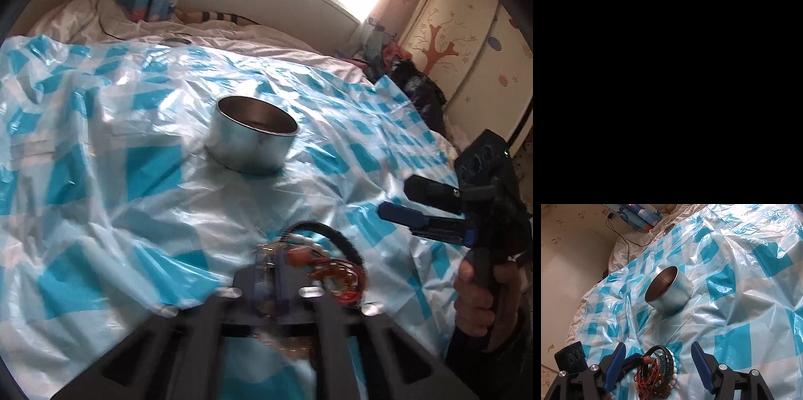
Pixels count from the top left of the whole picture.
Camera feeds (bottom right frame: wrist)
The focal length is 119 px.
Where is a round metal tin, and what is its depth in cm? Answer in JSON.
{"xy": [669, 290], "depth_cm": 20.3}
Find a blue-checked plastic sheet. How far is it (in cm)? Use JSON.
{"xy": [744, 305], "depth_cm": 11.9}
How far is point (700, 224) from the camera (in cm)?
30.8
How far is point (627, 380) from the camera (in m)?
0.206
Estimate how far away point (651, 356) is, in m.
0.211
